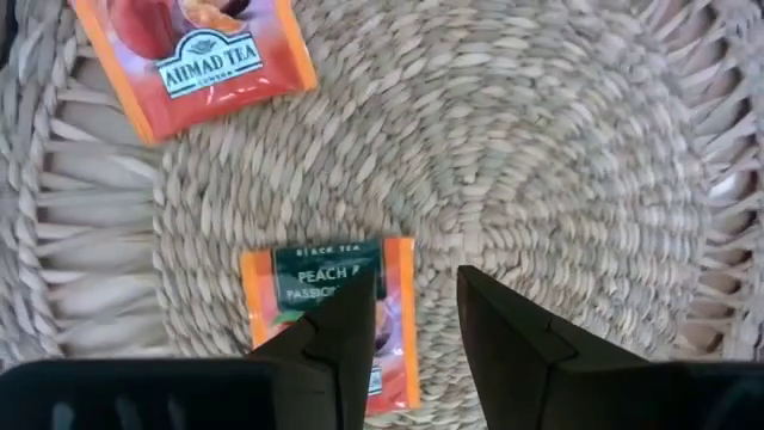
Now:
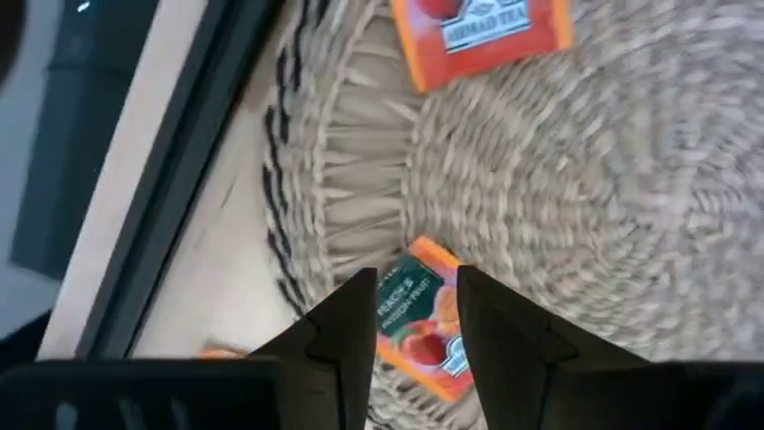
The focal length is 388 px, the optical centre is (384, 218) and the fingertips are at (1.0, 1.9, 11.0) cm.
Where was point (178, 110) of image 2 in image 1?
out of view
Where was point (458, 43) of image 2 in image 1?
[182, 86]
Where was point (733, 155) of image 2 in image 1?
[512, 187]
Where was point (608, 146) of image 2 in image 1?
[386, 188]
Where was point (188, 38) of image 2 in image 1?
out of view
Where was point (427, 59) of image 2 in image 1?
[149, 105]
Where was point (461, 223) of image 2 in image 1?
[235, 293]
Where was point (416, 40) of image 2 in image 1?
[130, 83]
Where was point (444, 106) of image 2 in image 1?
[188, 159]
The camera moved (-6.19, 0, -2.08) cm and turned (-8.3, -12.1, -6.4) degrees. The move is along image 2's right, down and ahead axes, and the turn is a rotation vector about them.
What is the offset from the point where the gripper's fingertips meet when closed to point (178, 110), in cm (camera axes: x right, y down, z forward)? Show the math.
Same point in image 1: out of view, so can't triangulate
Depth by eye ≈ 16.4 cm
Right of the camera = (x − centre x) × depth / focal length = (178 − 384) × 16.4 / 388 = -8.7 cm
Down from the camera = (y − centre y) × depth / focal length = (110 − 218) × 16.4 / 388 = -4.6 cm
Offset = (right, down, depth) − fingertips = (-8.7, -4.6, 16.4) − (1.0, 1.9, 11.0) = (-9.7, -6.5, 5.4) cm
Is that point where the fingertips would close? no
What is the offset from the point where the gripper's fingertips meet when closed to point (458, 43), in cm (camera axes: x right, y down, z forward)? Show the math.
Same point in image 1: (182, 86)
Lens distortion: small
Corrected for the turn = (182, 86) rotated by (8.3, 12.1, 6.4) degrees = (286, 16)
Parallax in x = 286 − 458 = -172 px
Pixels from centre = 286 − 384 = -98 px
Depth = (focal length × move right − pixels from centre × move ahead) / parallax = (388 × (-6.19) − (-98) × (-2.08)) / (-172) = (-2401.72 − 203.84) / (-172) = -2605.56 / (-172) = 15.1 cm
Right of the camera = (x − centre x) × depth / focal length = (458 − 384) × 15.1 / 388 = 2.9 cm
Down from the camera = (y − centre y) × depth / focal length = (43 − 218) × 15.1 / 388 = -6.8 cm
Offset = (right, down, depth) − fingertips = (2.9, -6.8, 15.1) − (1.0, 1.9, 11.0) = (1.9, -8.7, 4.1) cm
Is that point where the fingertips would close? no
